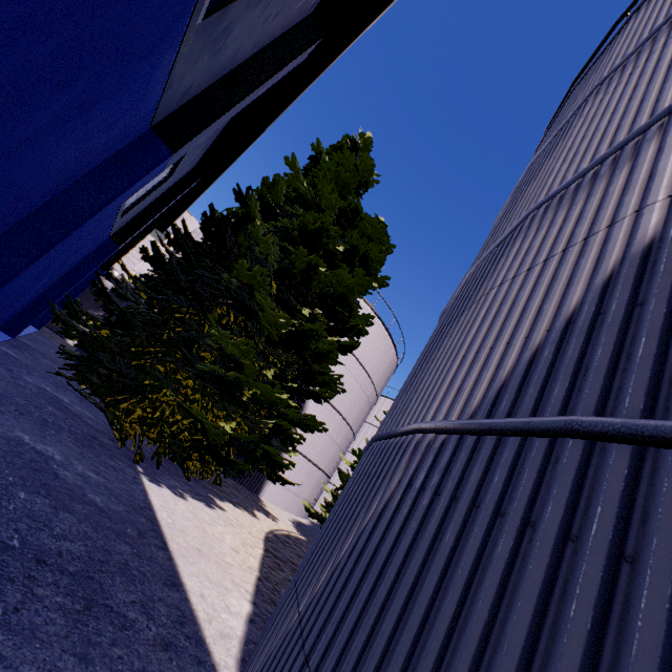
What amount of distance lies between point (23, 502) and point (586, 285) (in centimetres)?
583

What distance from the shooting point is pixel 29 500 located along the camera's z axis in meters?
3.87

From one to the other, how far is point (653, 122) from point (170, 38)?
4905 mm

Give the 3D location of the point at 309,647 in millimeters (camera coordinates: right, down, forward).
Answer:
(-184, 2143, 2312)

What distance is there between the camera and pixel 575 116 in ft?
17.8

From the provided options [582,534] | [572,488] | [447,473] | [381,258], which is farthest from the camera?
[381,258]

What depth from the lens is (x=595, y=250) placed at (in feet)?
8.04

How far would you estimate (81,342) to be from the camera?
867 cm

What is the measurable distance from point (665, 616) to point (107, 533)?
537 cm

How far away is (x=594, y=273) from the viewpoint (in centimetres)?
229

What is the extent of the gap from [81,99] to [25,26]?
1.42 metres

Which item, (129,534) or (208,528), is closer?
(129,534)

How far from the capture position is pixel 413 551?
6.71ft

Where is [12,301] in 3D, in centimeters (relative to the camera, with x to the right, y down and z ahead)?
(-934, -98, 969)

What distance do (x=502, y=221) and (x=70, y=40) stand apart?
5793 mm

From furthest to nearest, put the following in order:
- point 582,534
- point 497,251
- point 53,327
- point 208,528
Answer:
point 53,327, point 208,528, point 497,251, point 582,534

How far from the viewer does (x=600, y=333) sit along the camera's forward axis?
189cm

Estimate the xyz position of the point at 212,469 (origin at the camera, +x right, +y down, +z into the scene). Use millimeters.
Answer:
(-4312, 4679, 11742)

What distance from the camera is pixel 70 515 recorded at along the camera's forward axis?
4137mm

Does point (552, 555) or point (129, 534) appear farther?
point (129, 534)

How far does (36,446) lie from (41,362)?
8.63 metres

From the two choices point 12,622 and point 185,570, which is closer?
point 12,622

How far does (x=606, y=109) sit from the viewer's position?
13.9ft
